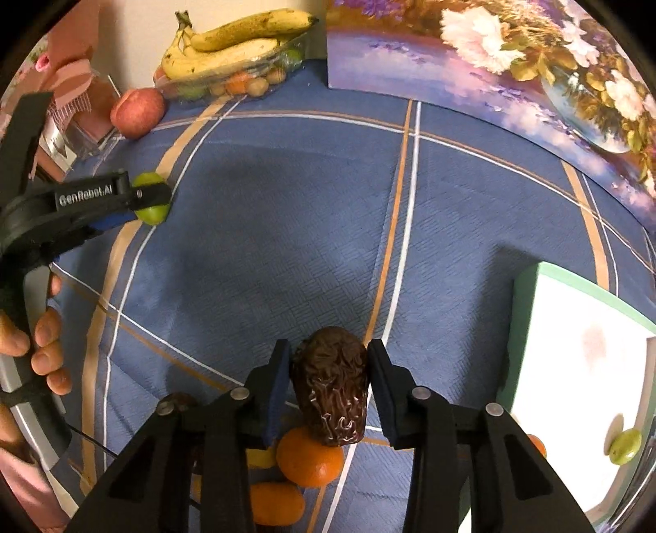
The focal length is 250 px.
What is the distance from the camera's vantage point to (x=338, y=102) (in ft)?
0.678

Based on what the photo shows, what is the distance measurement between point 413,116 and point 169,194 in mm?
230

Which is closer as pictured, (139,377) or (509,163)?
(139,377)

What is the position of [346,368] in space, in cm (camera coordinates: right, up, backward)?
(0.8, -3.7, -10.1)

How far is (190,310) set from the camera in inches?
6.04

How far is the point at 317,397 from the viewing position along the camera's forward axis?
9.6 cm

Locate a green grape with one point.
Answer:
(626, 447)

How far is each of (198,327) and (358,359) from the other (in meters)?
0.108

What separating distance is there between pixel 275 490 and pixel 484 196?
0.787 feet

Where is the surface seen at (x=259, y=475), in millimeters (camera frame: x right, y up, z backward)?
(-42, -120, -117)

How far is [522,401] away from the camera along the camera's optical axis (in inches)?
4.25

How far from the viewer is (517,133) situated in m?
0.182

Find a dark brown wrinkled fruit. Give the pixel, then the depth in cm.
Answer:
[331,384], 9.7 cm

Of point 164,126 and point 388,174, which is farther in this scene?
point 164,126

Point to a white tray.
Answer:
[574,368]

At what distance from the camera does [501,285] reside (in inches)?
5.52

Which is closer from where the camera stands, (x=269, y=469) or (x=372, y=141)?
(x=269, y=469)

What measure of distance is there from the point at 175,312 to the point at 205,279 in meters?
0.033

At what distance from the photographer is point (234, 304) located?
0.500 feet

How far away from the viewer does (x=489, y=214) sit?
155 mm
